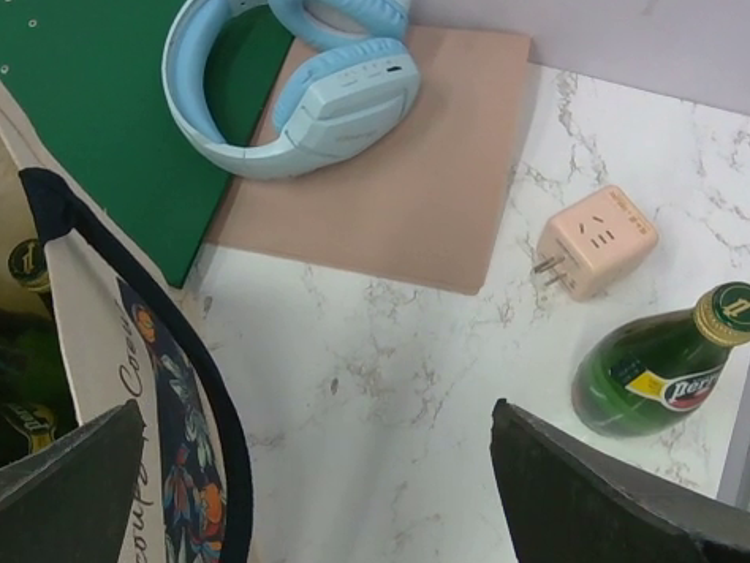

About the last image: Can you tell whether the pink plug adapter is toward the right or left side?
right
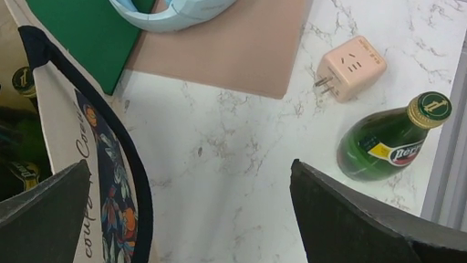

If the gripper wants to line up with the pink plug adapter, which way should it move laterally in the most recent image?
right
